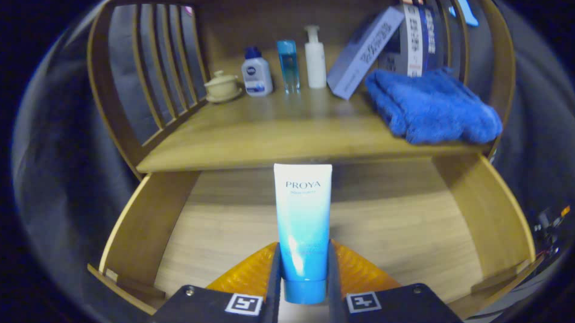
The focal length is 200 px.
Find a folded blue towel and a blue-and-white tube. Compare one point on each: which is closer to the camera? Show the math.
Folded blue towel: pixel (433, 105), depth ≈ 18.0 cm
Blue-and-white tube: pixel (302, 216), depth ≈ 12.2 cm
Compare the depths: 12.2 < 18.0
Answer: blue-and-white tube
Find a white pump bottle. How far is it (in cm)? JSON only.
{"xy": [315, 58], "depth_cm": 37.5}
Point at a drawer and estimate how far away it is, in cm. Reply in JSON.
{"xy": [143, 228], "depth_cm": 20.6}
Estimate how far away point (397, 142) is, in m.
0.220
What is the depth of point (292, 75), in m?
0.392
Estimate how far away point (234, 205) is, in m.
0.318
